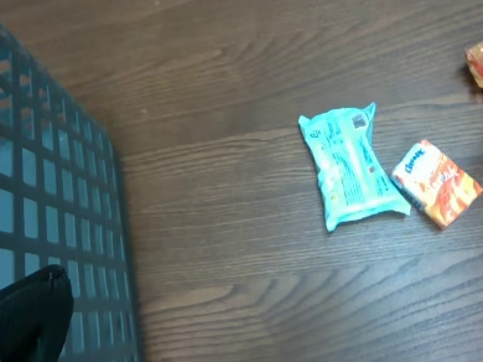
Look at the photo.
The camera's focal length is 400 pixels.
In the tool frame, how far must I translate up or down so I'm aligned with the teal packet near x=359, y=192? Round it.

0.14 meters down

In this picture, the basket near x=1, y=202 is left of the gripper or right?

Left

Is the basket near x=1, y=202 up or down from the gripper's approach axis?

Down

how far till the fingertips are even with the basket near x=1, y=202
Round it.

Approximately 0.12 meters

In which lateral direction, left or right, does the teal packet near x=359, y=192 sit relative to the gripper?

Right

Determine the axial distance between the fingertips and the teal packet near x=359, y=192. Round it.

Approximately 0.26 meters

